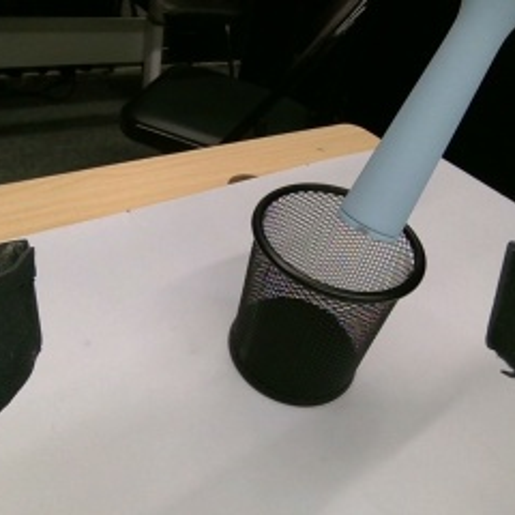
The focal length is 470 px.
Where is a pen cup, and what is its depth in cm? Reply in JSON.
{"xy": [335, 258], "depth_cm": 29.2}
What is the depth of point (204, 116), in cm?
104.7
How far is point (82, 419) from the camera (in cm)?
24.4
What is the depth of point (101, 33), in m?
1.592
